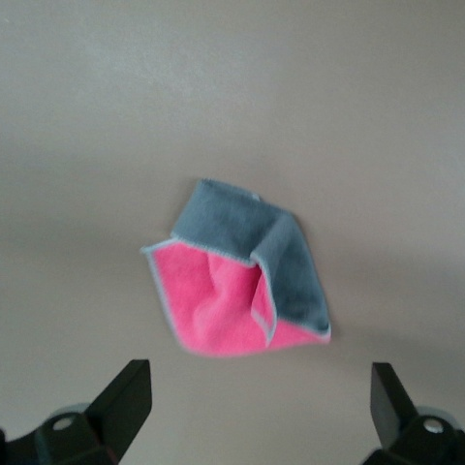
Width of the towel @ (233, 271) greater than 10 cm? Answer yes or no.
Yes.
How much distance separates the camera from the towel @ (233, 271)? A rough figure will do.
35 cm from the camera.
